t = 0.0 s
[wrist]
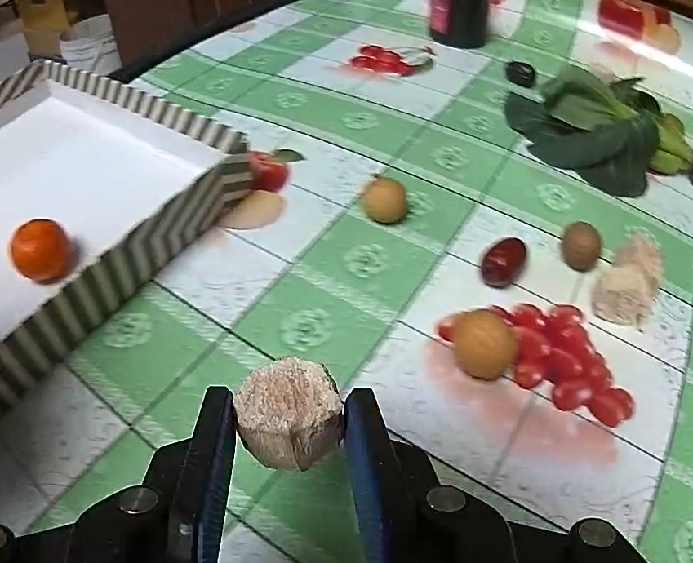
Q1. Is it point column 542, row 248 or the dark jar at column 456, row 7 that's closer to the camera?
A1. Point column 542, row 248.

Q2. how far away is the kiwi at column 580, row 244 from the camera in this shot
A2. 23.2 cm.

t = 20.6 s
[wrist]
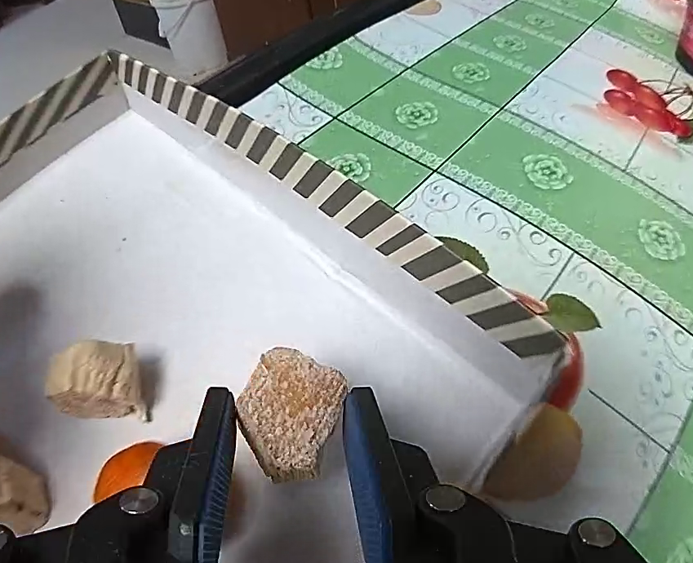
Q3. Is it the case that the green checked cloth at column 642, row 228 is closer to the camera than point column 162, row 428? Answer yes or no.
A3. No.

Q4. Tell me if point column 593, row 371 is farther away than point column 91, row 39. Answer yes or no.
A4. No.

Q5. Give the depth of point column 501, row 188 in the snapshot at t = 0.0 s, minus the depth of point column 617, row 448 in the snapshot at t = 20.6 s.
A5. 14.7 cm.

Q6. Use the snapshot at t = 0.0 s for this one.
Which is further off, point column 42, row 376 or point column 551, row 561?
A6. Point column 42, row 376.

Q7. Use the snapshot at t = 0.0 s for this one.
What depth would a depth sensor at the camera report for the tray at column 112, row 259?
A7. 20.1 cm.

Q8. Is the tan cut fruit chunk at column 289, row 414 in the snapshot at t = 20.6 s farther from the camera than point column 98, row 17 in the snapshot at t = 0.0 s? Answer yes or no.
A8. No.

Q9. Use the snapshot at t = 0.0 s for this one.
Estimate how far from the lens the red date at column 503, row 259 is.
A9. 22.3 cm.

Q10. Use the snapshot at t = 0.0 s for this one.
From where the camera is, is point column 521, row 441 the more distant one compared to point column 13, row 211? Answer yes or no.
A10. No.

